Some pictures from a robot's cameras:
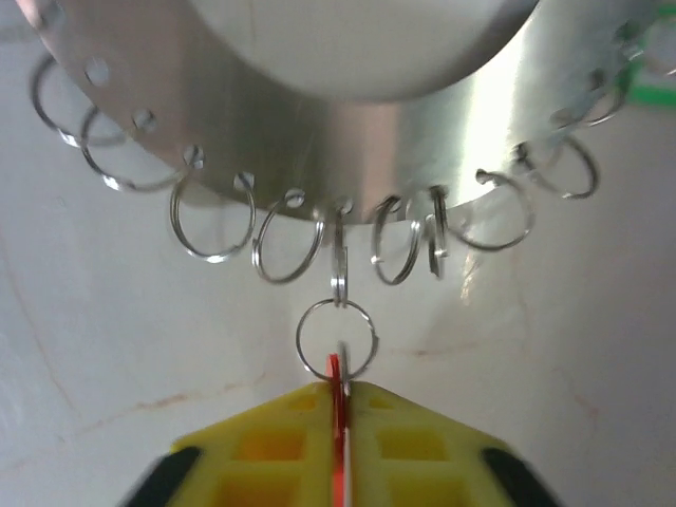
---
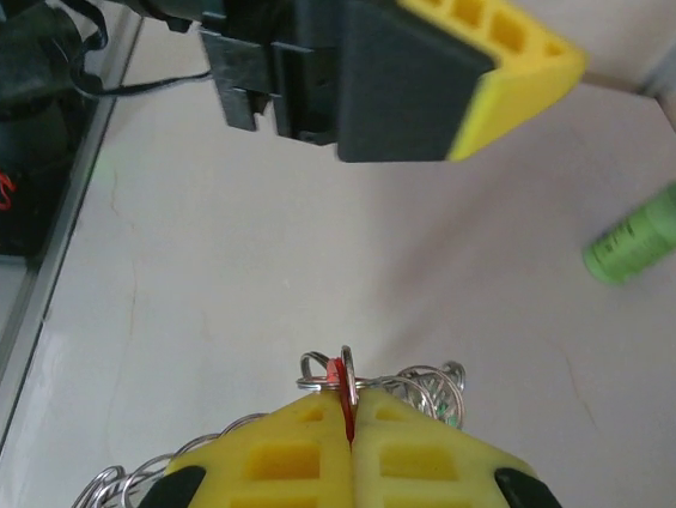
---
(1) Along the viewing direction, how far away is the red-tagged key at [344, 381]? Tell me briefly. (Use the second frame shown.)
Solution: Around 9.0 cm.
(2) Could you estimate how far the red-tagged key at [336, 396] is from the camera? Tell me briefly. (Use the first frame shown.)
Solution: That's 8.2 cm.
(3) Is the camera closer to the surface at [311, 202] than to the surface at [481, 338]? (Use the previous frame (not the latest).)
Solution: Yep
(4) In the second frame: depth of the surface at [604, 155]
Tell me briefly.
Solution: Roughly 57.5 cm from the viewpoint.
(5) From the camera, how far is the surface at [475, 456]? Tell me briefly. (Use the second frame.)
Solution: I'd say 6.7 cm.
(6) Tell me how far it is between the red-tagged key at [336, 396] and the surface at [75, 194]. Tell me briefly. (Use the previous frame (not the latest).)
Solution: ~7.4 cm
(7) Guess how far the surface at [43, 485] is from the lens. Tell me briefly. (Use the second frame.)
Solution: 27.3 cm from the camera.
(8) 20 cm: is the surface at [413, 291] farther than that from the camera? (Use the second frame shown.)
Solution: Yep
